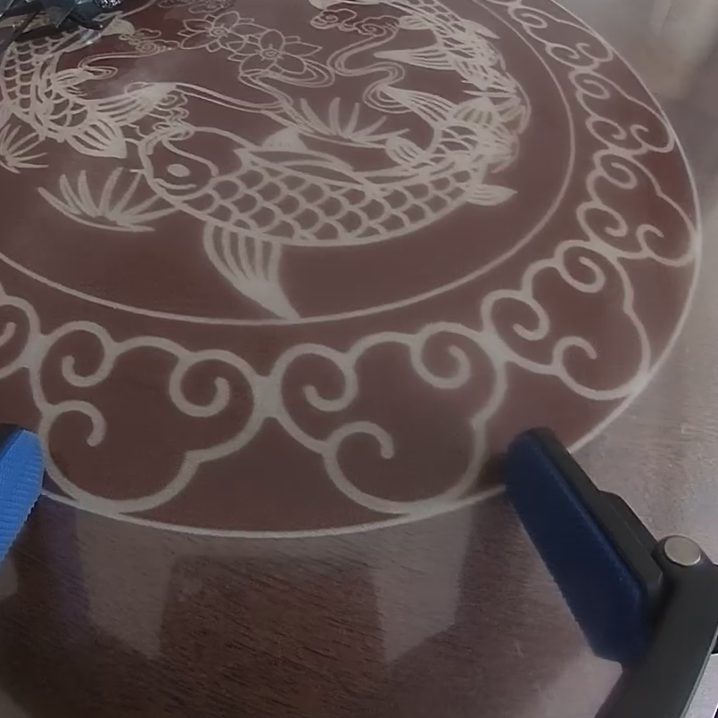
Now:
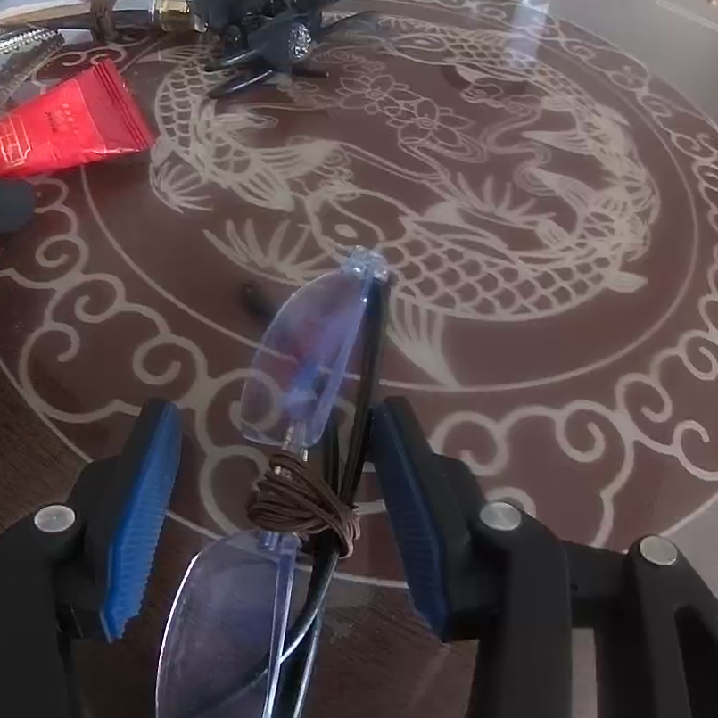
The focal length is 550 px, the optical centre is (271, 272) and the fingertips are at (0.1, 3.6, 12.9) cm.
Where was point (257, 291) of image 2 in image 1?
[88, 242]
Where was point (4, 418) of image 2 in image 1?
out of view
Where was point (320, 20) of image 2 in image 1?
out of view
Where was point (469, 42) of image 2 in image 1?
out of view
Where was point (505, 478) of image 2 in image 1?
[355, 412]
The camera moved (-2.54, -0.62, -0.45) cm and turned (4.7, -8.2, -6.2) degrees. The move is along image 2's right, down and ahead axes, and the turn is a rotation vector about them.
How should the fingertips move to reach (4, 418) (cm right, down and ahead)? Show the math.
Match in image 1: out of view, so can't triangulate
Depth by eye: about 13.7 cm
Right of the camera: about -7.4 cm
Down from the camera: about 4.1 cm
From the fingertips = (right, down, depth) - fingertips = (-7.4, 4.1, 13.7) - (0.1, 3.6, 12.9) = (-7.5, 0.5, 0.8) cm
Between the fingers? no
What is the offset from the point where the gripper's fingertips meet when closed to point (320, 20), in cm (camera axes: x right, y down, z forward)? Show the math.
Match in image 1: out of view, so can't triangulate
Depth by eye: about 24.2 cm
Right of the camera: about 2.4 cm
Down from the camera: about -12.1 cm
From the fingertips = (right, down, depth) - fingertips = (2.4, -12.1, 24.2) - (0.1, 3.6, 12.9) = (2.3, -15.7, 11.3) cm
Between the fingers? no
